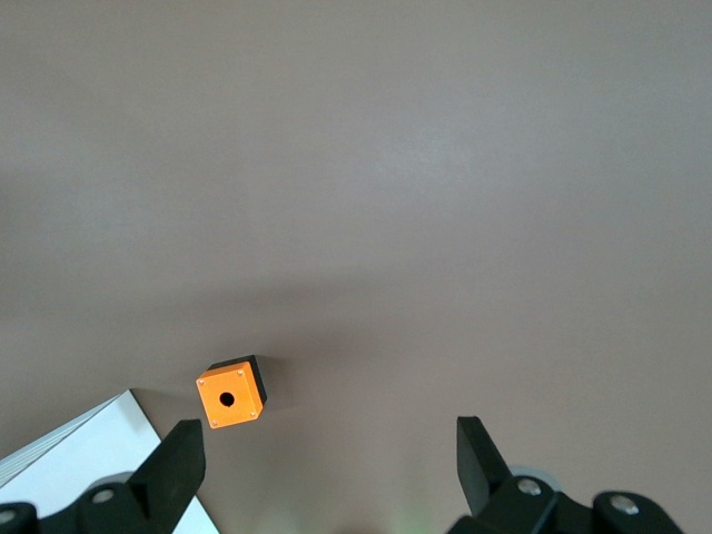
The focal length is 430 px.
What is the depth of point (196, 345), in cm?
67.1
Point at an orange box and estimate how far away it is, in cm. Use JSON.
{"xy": [230, 388], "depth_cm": 61.2}
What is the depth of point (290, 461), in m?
0.696
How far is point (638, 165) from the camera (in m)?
0.615
